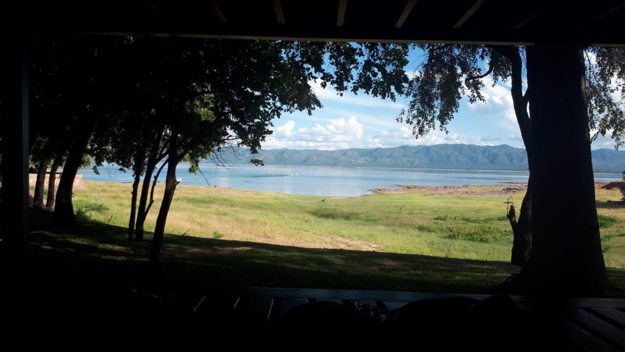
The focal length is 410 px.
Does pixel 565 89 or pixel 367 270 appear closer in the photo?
pixel 565 89

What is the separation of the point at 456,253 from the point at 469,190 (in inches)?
1882

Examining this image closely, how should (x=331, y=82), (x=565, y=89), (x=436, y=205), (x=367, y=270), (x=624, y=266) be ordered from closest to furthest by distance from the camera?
(x=565, y=89)
(x=331, y=82)
(x=367, y=270)
(x=624, y=266)
(x=436, y=205)

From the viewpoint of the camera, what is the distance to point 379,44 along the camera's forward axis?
28.3 ft

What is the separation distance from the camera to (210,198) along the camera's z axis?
37.3m

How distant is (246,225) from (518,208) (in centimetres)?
3103

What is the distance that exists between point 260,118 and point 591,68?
810 centimetres

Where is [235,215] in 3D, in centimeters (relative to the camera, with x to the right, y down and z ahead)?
(-487, 249, 2588)

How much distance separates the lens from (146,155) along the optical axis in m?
14.5

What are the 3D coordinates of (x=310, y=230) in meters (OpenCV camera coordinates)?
(-0.12, 2.97, 22.56)

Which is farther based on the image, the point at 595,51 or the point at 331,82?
the point at 595,51

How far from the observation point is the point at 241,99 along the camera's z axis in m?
7.93

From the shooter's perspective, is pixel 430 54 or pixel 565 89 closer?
pixel 565 89

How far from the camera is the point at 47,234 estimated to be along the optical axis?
1034cm

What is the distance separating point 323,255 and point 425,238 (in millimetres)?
11524

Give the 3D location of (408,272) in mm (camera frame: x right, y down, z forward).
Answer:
(2168, 2182, 9242)

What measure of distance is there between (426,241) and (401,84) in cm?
1353

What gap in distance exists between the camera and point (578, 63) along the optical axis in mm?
5250

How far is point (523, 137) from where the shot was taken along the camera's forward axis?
9359mm

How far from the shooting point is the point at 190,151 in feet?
44.1

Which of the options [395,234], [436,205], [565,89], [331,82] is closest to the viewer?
[565,89]

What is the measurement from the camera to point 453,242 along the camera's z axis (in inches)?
787

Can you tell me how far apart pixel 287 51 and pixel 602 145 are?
10.3 meters
